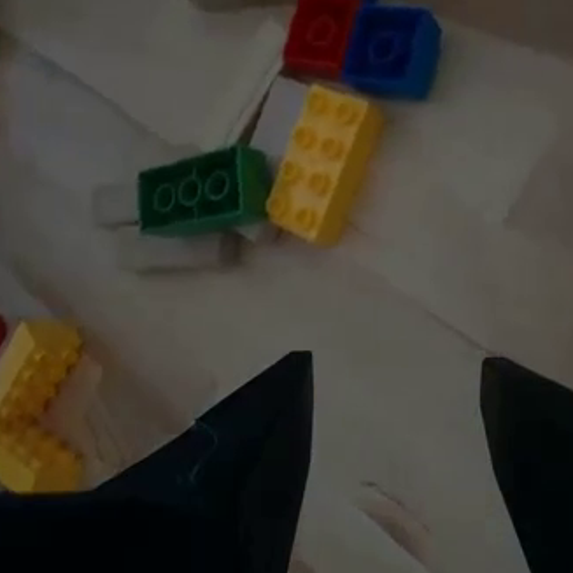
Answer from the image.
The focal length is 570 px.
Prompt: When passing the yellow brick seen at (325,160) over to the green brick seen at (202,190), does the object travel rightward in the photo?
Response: no

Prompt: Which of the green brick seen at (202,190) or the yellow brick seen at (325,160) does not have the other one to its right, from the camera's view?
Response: the yellow brick

